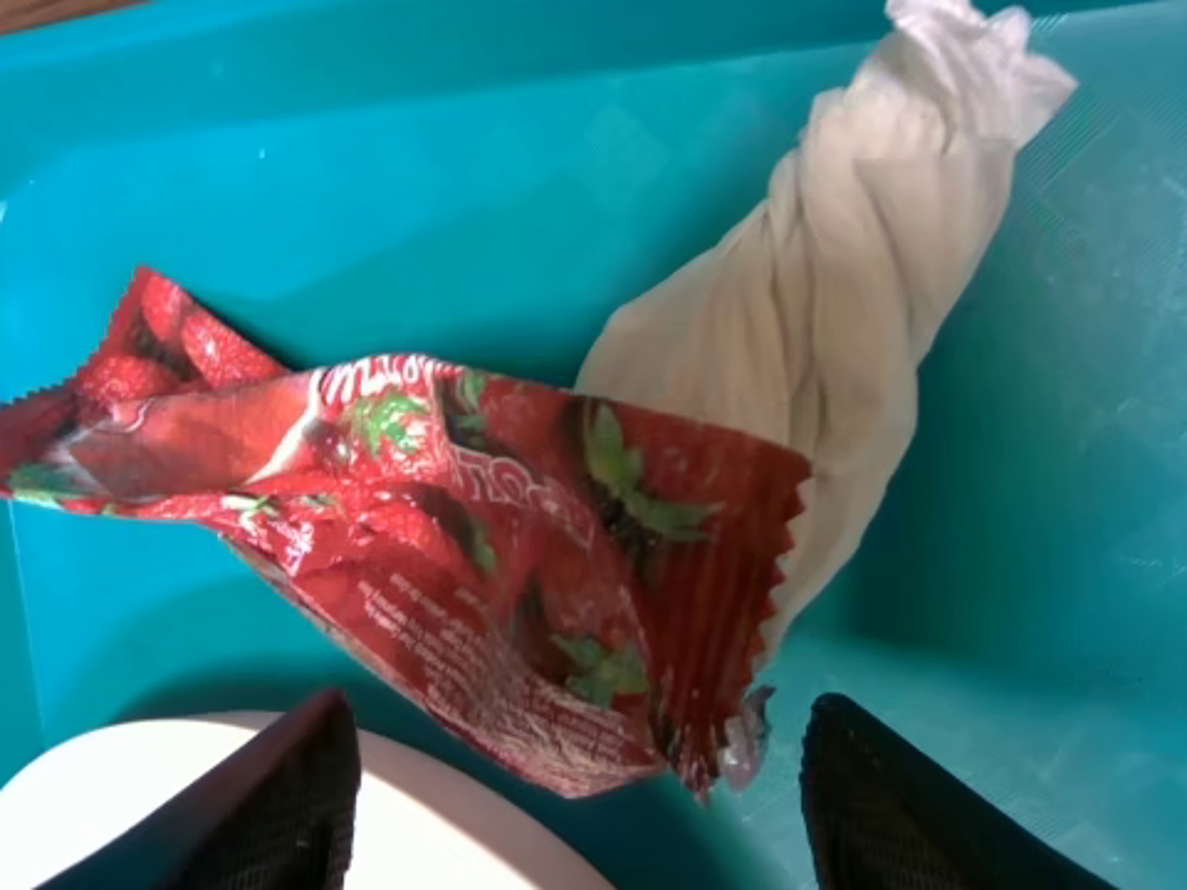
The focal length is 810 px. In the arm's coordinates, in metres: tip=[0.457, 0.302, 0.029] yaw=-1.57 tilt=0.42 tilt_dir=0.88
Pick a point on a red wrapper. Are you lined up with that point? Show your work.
Red wrapper: pixel (520, 532)
Spot straight below the gripper: (574, 736)
Offset right in the picture: about -0.005 m
Offset up in the picture: about 0.026 m
Picture right, in the arm's axes = (cos(yaw), sin(yaw)) = (cos(-1.57), sin(-1.57)) = (0.001, -1.000)
Picture up, in the arm's axes = (-sin(yaw), cos(yaw)) = (1.000, 0.001)
Move = offset right * picture right + offset up * picture up = -0.005 * (0.001, -1.000) + 0.026 * (1.000, 0.001) = (0.026, 0.005) m
Goal = tip + move = (0.457, 0.302) + (0.026, 0.005) = (0.483, 0.307) m
Distance to move = sqrt(0.026^2 + 0.005^2) = 0.026 m
Lined up (within 0.02 m)? 0.026 >= 0.02, so no
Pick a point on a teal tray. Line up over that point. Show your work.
Teal tray: pixel (416, 174)
Spot straight below the gripper: (574, 736)
Offset right in the picture: about -0.039 m
Offset up in the picture: about 0.071 m
Picture right, in the arm's axes = (cos(yaw), sin(yaw)) = (cos(-1.57), sin(-1.57)) = (0.001, -1.000)
Picture up, in the arm's axes = (-sin(yaw), cos(yaw)) = (1.000, 0.001)
Move = offset right * picture right + offset up * picture up = -0.039 * (0.001, -1.000) + 0.071 * (1.000, 0.001) = (0.071, 0.039) m
Goal = tip + move = (0.457, 0.302) + (0.071, 0.039) = (0.528, 0.341) m
Distance to move = sqrt(0.071^2 + 0.039^2) = 0.081 m
Already lined up (within 0.02 m)? 0.081 >= 0.02, so no
